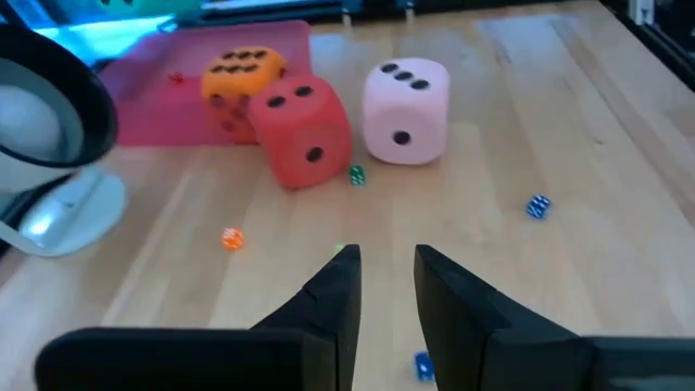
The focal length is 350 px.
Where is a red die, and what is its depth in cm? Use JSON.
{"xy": [298, 117], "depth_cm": 32.1}
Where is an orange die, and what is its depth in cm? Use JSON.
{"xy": [250, 66], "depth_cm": 41.2}
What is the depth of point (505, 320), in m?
0.062
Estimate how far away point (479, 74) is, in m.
0.477
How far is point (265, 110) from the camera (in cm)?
33.6
